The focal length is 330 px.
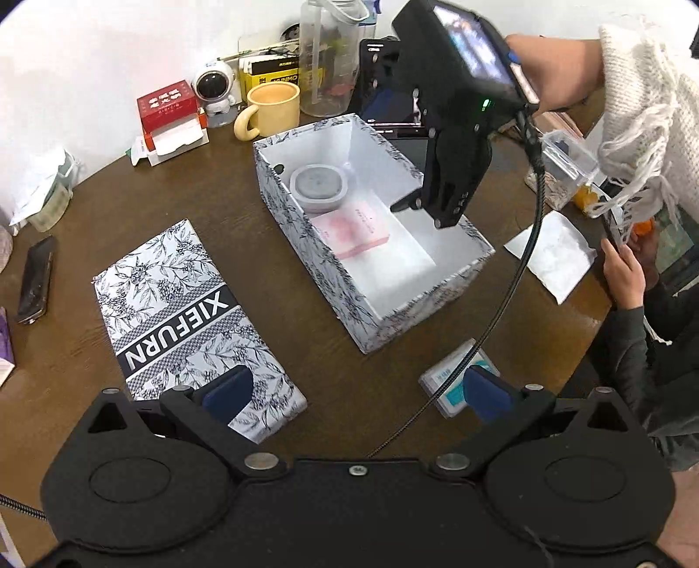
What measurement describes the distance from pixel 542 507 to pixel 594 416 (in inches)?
1.78

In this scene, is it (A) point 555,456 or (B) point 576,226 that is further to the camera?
(B) point 576,226

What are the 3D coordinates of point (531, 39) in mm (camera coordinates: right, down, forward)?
(124, -178, 160)

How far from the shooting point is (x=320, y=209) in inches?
17.14

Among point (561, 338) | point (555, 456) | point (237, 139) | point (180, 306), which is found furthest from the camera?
point (237, 139)

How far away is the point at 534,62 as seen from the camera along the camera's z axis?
6.46 inches

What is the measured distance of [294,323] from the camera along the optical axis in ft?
1.231

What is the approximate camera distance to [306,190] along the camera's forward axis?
1.429ft

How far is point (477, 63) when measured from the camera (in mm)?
131

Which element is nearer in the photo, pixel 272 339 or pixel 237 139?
pixel 272 339

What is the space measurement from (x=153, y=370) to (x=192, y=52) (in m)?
0.561

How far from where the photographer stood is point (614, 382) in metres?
0.451

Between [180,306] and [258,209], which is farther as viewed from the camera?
[258,209]

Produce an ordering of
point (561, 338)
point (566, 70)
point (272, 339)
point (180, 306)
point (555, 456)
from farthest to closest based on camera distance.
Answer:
point (561, 338), point (272, 339), point (180, 306), point (566, 70), point (555, 456)

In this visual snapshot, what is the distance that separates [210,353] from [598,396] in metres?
0.321

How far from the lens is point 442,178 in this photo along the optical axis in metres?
0.211

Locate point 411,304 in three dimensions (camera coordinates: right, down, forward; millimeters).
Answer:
(46, 16, 291)

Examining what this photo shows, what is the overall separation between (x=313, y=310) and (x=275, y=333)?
5.3cm

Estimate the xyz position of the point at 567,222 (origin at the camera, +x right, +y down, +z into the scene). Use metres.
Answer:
(0.395, -0.122, 0.525)

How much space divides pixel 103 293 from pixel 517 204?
2.151 feet

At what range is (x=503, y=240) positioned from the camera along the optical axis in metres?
0.478

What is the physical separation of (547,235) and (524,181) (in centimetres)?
13.5

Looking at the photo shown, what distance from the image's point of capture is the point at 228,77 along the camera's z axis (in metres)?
0.477
